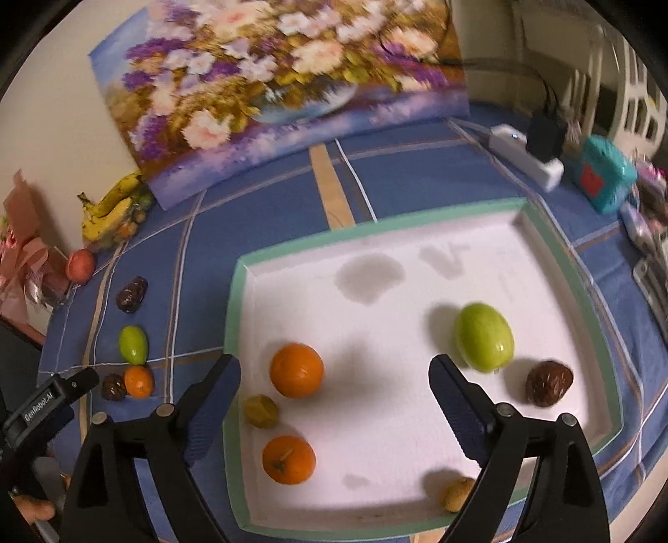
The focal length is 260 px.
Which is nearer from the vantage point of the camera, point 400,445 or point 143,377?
point 400,445

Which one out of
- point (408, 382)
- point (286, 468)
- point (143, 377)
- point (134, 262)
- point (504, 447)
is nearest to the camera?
point (504, 447)

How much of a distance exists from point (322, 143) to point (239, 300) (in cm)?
28.3

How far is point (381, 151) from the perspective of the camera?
30.6cm

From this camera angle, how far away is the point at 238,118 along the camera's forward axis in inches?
11.93

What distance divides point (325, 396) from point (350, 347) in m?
0.04

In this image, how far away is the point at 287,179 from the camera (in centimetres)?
31.4

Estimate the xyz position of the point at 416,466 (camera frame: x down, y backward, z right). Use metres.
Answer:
(0.117, -0.132, 0.055)

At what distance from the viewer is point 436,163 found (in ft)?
0.89

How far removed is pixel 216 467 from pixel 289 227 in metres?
0.24

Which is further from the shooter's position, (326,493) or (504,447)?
(326,493)

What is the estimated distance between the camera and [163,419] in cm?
6.0

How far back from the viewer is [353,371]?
0.18 metres

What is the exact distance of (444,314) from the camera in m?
0.18

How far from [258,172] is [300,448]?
14.12 inches

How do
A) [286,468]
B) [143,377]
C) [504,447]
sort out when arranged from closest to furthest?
[504,447]
[286,468]
[143,377]

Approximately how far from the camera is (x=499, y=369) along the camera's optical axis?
0.488 ft

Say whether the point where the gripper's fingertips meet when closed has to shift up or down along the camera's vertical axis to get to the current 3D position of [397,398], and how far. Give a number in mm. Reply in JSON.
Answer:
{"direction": "down", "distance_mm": 39}

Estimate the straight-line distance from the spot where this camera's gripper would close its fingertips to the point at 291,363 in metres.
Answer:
0.04

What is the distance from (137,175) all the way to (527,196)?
0.60 meters

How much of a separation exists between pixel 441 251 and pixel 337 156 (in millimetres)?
205

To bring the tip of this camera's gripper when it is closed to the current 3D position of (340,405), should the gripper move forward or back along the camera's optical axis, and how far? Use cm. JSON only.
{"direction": "forward", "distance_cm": 3.6}

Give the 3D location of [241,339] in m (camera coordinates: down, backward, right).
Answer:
(0.042, -0.196, -0.075)

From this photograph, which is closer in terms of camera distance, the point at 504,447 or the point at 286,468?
the point at 504,447

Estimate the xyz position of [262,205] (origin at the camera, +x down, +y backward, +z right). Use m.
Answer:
(-0.100, -0.296, -0.087)

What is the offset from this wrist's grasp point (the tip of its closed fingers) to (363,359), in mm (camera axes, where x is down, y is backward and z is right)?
(15, -50, 21)

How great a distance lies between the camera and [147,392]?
19.3 centimetres
